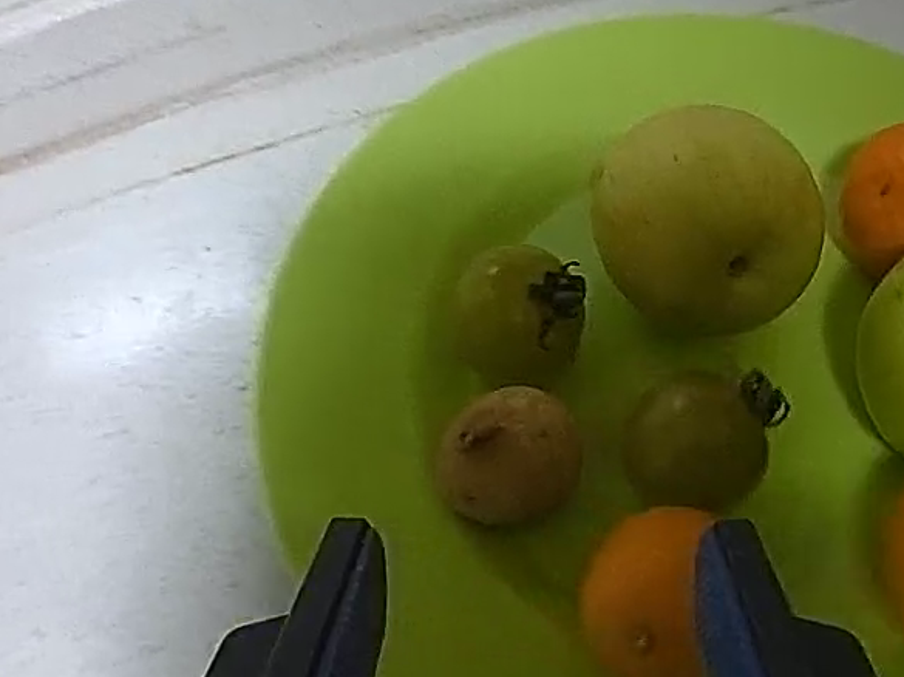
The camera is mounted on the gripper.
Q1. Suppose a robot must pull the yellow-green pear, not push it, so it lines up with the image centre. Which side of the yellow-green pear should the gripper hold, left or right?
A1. left

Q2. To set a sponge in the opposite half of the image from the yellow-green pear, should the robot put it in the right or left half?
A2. left

